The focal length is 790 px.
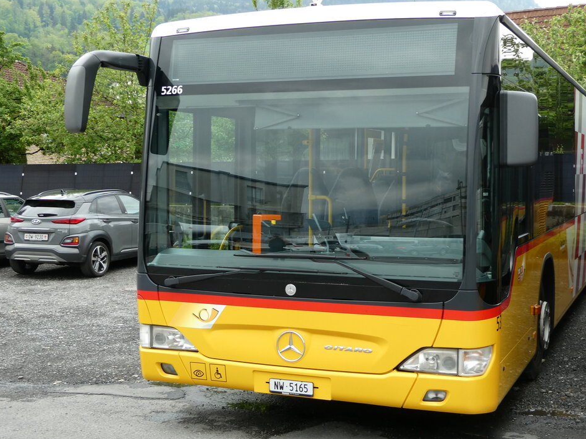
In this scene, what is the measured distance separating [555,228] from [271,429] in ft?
11.3

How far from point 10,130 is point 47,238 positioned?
63.1 feet

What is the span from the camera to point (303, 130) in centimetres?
507

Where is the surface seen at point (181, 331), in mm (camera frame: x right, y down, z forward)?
(-766, 768, 5417)

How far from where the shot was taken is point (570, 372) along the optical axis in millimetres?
7247

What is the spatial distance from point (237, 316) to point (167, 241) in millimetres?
722

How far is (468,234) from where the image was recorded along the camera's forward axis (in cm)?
472

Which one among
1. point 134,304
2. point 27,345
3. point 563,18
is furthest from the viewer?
point 563,18

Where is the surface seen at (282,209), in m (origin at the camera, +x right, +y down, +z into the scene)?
(-0.07, -0.06, 5.08)

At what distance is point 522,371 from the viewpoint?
20.1 ft

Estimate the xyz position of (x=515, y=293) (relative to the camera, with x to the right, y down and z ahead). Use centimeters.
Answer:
(155, 52, 553)

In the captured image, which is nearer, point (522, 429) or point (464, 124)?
point (464, 124)

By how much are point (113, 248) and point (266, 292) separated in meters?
10.6

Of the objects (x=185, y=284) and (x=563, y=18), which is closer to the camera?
(x=185, y=284)

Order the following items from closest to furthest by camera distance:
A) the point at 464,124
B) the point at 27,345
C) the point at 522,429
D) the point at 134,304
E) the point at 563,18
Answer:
the point at 464,124 → the point at 522,429 → the point at 27,345 → the point at 134,304 → the point at 563,18

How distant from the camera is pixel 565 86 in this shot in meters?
7.88

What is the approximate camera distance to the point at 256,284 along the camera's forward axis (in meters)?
5.13

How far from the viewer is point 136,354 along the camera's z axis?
827 centimetres

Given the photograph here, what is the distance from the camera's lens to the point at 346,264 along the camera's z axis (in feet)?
16.1

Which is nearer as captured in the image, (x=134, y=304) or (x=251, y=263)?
(x=251, y=263)

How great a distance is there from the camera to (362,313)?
488cm

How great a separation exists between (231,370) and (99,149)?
20.9 m

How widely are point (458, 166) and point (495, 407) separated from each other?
1.52 meters
